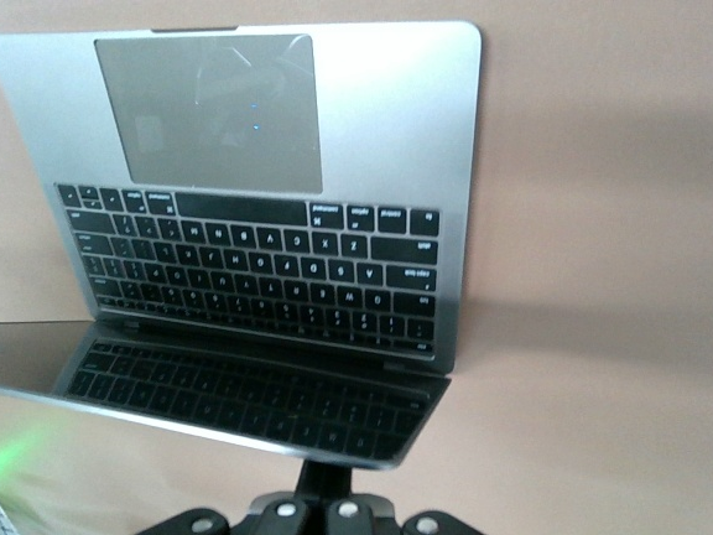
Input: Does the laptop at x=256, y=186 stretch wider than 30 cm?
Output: No
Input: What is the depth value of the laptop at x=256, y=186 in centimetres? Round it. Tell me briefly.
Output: The distance from the camera to the laptop at x=256, y=186 is 29 cm.
